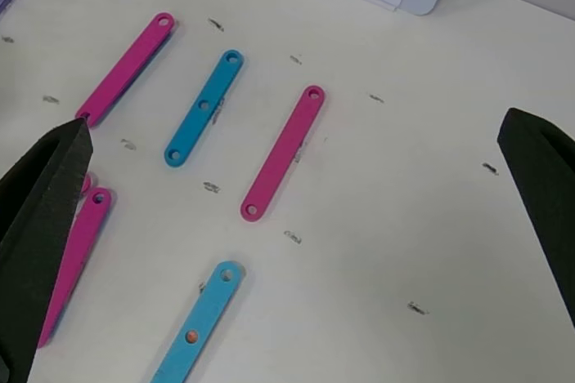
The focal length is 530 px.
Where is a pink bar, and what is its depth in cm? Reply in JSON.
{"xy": [310, 103], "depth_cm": 44.7}
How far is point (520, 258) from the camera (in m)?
0.39
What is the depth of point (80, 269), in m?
0.41
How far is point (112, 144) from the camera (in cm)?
45.5
